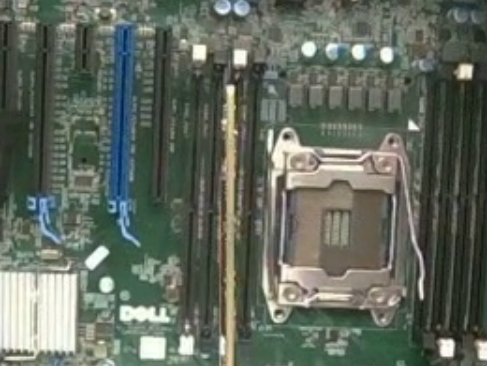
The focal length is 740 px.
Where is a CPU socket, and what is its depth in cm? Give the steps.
Position in the image: (336, 254)
Edge pixels: (333, 307), (340, 148)
Apparent size = sqrt((340 - 333)^2 + (307 - 148)^2) = 159 px
Real size: about 8.4 cm
Depth = focal length * real size / apparent size = 740 * 8.4 / 159 = 39.1 cm
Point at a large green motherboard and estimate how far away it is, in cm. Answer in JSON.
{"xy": [105, 44], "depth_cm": 38.5}
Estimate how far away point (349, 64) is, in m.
0.388
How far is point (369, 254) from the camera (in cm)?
39.1
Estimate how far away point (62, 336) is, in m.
0.386
